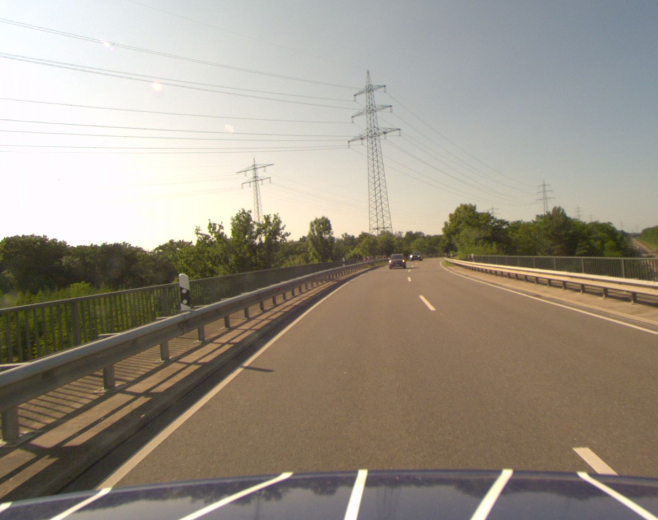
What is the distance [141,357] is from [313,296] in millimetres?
11132

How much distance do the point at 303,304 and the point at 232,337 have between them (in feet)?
17.3

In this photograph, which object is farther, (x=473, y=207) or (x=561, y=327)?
(x=473, y=207)

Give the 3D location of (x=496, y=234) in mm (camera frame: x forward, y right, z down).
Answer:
(58527, 23605, -3581)

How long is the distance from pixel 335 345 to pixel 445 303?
8.09 metres

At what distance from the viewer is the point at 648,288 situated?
34.4 feet

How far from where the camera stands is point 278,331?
946 cm

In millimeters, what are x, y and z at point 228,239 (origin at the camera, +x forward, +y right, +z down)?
(29575, -6716, -1415)

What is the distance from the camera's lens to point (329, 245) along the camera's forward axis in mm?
53886

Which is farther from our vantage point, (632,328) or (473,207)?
(473,207)

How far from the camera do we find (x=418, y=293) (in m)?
19.3

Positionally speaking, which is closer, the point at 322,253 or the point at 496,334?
the point at 496,334

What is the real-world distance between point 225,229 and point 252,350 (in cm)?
2219

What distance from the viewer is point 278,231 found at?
25.6m

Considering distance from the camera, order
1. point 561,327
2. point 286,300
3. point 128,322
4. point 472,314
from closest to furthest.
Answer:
point 128,322 < point 561,327 < point 472,314 < point 286,300

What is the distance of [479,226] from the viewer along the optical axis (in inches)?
2302

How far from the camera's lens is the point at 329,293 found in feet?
58.7

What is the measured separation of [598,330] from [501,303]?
17.7 ft

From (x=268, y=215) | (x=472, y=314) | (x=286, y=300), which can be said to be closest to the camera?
(x=472, y=314)

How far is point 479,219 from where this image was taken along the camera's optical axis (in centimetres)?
6036

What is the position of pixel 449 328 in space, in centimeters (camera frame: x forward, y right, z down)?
(1008, 289, 164)

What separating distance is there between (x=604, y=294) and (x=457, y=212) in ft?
203

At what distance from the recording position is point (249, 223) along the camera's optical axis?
28.8m
